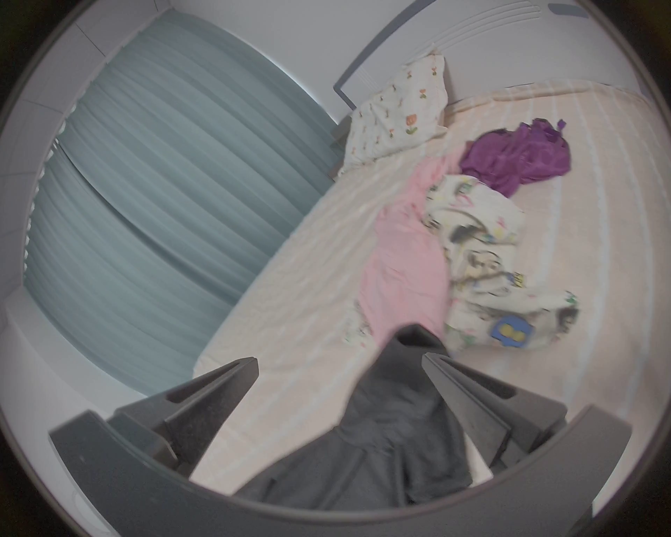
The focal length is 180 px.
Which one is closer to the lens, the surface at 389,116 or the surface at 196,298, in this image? The surface at 389,116.
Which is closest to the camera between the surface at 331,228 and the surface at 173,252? The surface at 331,228.
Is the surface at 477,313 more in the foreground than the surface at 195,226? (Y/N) Y.
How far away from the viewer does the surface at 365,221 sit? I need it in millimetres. 480 mm.
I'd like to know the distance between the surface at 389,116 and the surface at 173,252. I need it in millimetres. 1556 mm.
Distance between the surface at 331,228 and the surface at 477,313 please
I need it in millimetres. 541 mm.
